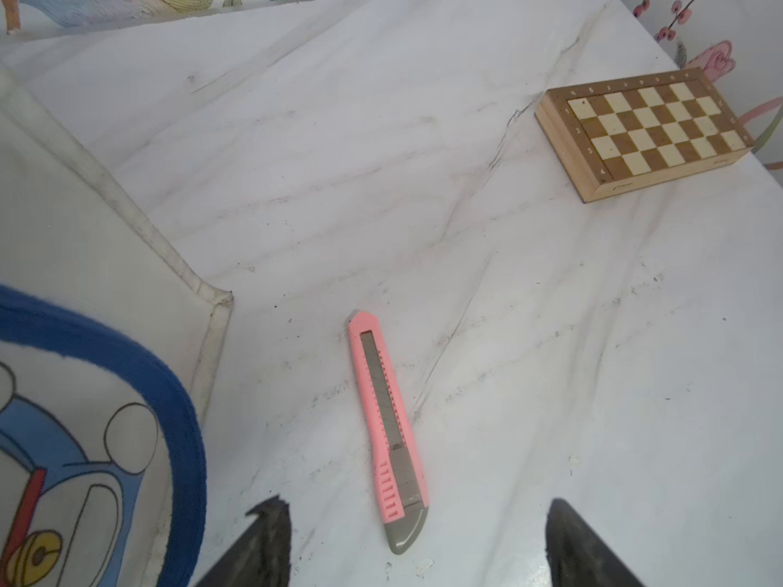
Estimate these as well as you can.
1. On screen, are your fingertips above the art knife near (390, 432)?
No.
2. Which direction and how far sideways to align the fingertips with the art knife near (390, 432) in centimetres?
Left 2.2 cm.
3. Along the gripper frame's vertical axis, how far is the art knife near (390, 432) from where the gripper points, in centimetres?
Down 10.0 cm.
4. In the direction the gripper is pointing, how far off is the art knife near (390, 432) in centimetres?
13.6 cm.
